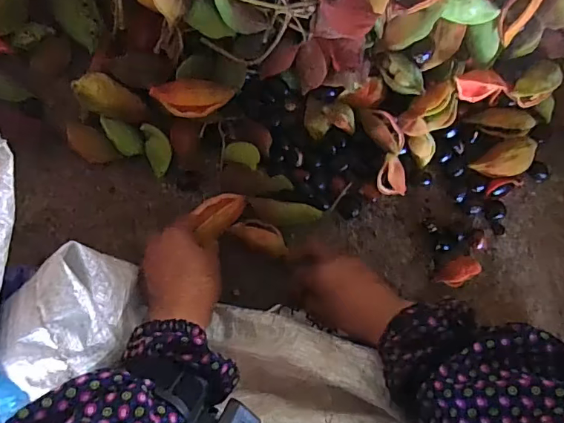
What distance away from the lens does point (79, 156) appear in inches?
20.05

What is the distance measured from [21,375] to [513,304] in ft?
1.631

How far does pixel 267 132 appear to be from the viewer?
0.504 metres

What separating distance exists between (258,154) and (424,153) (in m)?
0.188

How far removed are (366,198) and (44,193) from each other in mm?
357

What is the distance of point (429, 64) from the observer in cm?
46.5

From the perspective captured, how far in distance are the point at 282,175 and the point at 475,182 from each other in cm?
22.2

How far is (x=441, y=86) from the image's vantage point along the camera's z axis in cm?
47.9

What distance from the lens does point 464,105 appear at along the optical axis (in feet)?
1.650

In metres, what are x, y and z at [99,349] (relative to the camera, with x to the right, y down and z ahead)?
(-0.130, 0.099, 0.329)

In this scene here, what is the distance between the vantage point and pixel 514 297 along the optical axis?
533mm

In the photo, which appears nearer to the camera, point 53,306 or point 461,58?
point 53,306

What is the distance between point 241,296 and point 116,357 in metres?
0.182

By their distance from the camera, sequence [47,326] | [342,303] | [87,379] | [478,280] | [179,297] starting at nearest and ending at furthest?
[87,379] → [47,326] → [179,297] → [342,303] → [478,280]

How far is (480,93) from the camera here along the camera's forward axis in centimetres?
48.4

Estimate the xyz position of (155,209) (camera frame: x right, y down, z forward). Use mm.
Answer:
(-140, -2, 509)

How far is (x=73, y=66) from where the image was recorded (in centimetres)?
50.5

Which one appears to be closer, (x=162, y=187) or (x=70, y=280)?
(x=70, y=280)

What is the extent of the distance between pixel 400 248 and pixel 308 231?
0.110 metres

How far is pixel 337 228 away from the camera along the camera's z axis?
0.521m

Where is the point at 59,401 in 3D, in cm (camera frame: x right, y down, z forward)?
(-13.3, 11.4, 27.6)

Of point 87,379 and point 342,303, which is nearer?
point 87,379

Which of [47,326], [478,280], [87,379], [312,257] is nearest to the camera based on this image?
[87,379]
